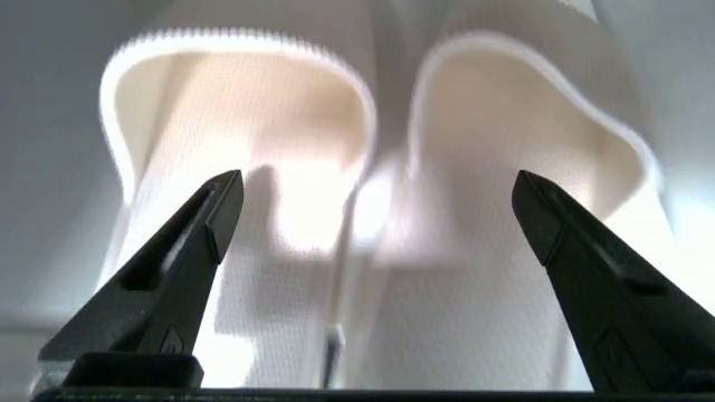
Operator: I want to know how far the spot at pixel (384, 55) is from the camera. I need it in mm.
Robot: 222
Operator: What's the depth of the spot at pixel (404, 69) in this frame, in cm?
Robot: 21.7
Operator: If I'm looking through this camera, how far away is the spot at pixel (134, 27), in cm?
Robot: 22.4
